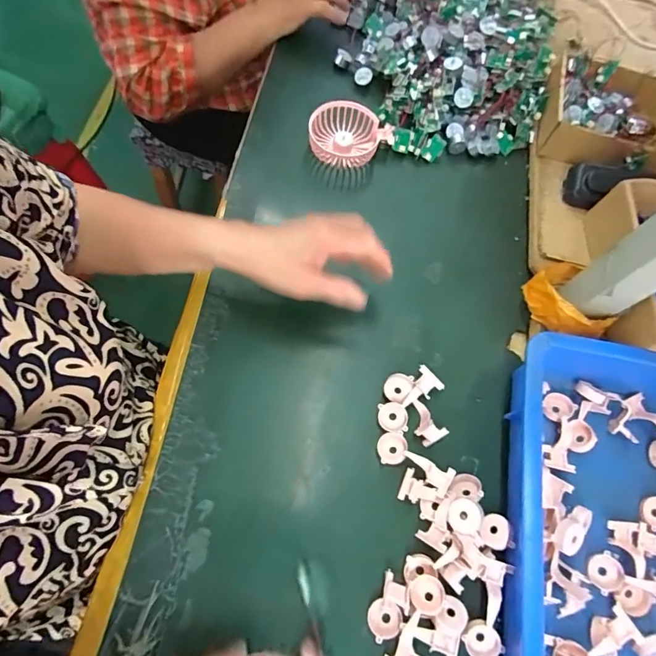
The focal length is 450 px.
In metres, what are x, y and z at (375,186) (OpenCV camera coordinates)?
(0.062, -0.186, 0.592)

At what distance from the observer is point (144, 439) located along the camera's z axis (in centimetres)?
41.5

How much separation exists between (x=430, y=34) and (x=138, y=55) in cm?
40.2

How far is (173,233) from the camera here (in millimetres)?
415

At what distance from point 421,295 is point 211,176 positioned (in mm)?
719

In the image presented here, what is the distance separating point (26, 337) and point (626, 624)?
0.505 meters

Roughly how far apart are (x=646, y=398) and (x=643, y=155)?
289mm

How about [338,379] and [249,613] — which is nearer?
[249,613]

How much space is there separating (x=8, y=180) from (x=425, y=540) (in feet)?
1.394

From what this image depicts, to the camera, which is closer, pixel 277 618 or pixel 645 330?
pixel 277 618

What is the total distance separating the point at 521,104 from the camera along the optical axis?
1.972 ft

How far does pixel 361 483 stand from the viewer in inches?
16.85

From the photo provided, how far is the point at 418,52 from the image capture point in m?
0.599

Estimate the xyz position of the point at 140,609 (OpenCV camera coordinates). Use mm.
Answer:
(-158, 238, 381)

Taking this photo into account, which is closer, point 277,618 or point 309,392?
point 277,618

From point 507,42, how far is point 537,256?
11.16 inches

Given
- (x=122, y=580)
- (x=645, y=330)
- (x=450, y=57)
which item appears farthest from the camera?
(x=450, y=57)

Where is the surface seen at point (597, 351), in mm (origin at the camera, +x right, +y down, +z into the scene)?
(252, 22, 422)

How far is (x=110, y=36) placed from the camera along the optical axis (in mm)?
626

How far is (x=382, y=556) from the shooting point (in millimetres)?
405

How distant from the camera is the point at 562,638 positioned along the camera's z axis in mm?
378

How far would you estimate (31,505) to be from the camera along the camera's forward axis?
27.2 cm

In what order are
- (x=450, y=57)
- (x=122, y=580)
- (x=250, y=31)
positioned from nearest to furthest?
(x=122, y=580), (x=450, y=57), (x=250, y=31)
